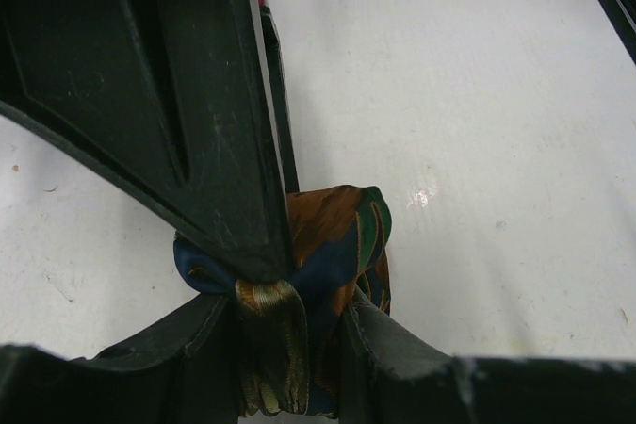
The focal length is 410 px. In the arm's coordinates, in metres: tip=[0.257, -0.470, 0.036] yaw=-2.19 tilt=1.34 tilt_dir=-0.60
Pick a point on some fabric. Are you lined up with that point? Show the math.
Fabric: pixel (291, 308)
Going straight down, the gripper lands at: (290, 277)
Offset right in the image ≈ 0.005 m
Offset up in the image ≈ -0.023 m
Image right, in the arm's axes = (cos(yaw), sin(yaw)) = (cos(-2.19), sin(-2.19)) = (-0.580, -0.814)
Image up, in the arm's axes = (-sin(yaw), cos(yaw)) = (0.814, -0.580)
Move = offset right × image right + offset up × image up = 0.005 × (-0.580, -0.814) + (-0.023) × (0.814, -0.580) = (-0.022, 0.009) m
New position = tip + move = (0.257, -0.470) + (-0.022, 0.009) = (0.235, -0.461) m
Distance to move = √((-0.022)² + 0.009²) = 0.024 m
Lined up (within 0.02 m)? 0.024 ≥ 0.02, so no
